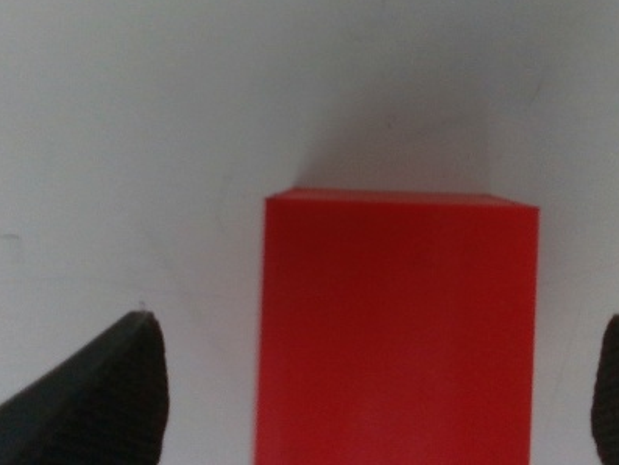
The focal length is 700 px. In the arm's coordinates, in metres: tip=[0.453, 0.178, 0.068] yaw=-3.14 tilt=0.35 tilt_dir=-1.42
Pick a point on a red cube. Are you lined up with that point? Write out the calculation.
Red cube: at (399, 270)
Going straight down, the gripper lands at: (379, 362)
Offset right in the image ≈ 0.004 m
Offset up in the image ≈ 0.016 m
Image right, in the arm's axes = (cos(yaw), sin(yaw)) = (cos(-3.14), sin(-3.14)) = (-1.000, -0.002)
Image up, in the arm's axes = (-sin(yaw), cos(yaw)) = (0.002, -1.000)
Move = offset right · image right + offset up · image up = 0.004 · (-1.000, -0.002) + 0.016 · (0.002, -1.000) = (-0.004, -0.016) m
New position = tip + move = (0.453, 0.178) + (-0.004, -0.016) = (0.449, 0.162) m
Length of the move = √((-0.004)² + (-0.016)²) = 0.016 m
Lined up (within 0.02 m)? 0.016 < 0.02, so yes
